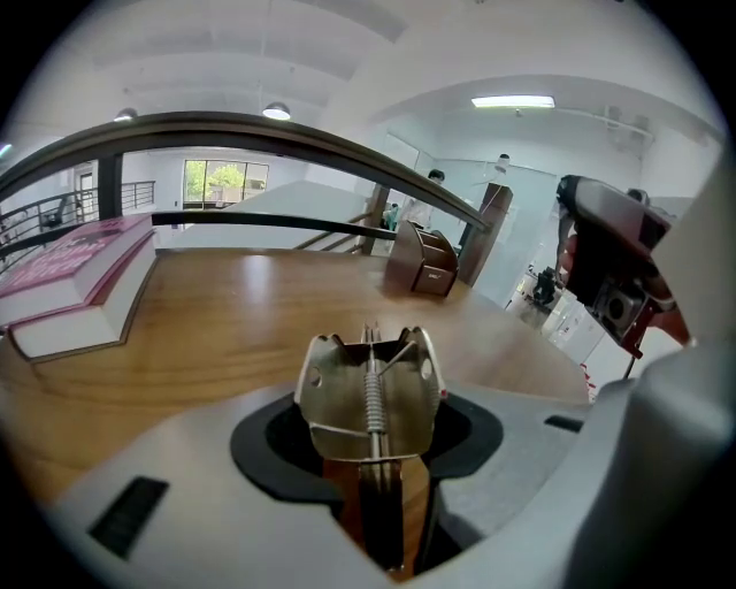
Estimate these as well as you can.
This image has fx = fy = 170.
Of point (466, 265) and point (358, 186), which sits deeper in the scene?
point (358, 186)
Distance of point (365, 170) relative to point (466, 265) (millimeters)? Digits only.
941
Tell me the distance from the camera to point (370, 136). (Unit: millimeters) Digits only.
2409
Find the depth of point (365, 170). (Unit: millimeters) Digits only.
422
Who's closer to the camera, point (513, 234) or point (332, 138)?
point (332, 138)
